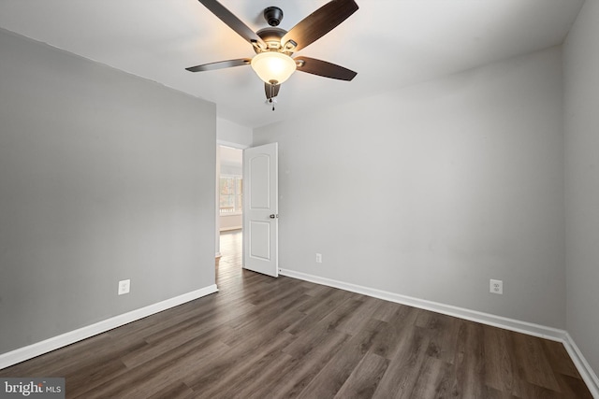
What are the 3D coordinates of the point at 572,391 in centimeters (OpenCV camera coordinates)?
(171, 121, 150)

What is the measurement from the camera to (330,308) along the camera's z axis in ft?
8.77

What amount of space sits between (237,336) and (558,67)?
3.62 m

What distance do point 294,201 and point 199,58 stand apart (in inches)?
87.5

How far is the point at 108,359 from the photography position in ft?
6.07

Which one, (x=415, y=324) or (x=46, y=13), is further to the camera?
(x=415, y=324)

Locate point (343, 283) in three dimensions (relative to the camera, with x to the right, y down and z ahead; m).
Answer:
(0.60, 1.14, 3.23)

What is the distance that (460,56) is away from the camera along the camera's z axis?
218 cm

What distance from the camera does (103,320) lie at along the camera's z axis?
7.37 ft

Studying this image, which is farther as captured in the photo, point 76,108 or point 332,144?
point 332,144

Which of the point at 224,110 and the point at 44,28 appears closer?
the point at 44,28

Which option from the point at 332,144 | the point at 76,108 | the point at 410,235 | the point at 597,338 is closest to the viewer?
the point at 597,338

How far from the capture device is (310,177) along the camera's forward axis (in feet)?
11.8

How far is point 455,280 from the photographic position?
2.45m

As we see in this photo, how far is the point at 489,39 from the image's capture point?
1.95 meters

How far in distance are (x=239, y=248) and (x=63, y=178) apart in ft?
13.5

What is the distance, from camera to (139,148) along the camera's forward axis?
2.53 meters

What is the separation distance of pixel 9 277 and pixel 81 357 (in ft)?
2.66

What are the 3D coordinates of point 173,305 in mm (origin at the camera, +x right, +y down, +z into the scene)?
(-1456, 1223, 2762)

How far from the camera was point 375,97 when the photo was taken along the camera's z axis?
298 cm

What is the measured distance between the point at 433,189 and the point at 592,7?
1.59m

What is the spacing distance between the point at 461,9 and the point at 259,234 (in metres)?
3.49

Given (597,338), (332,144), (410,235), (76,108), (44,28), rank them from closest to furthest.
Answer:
(597,338) < (44,28) < (76,108) < (410,235) < (332,144)
